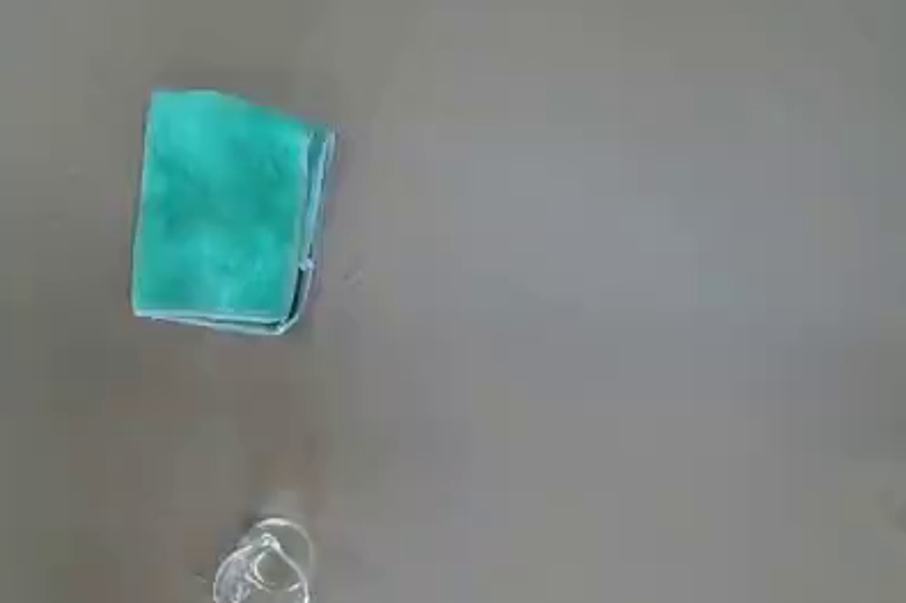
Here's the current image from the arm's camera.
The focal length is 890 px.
Grasp planning: width of the green cloth? I need it in inches.
=> 4.7 in
What's the distance to the green cloth from the camera position? I need it in inches.
=> 22.6 in
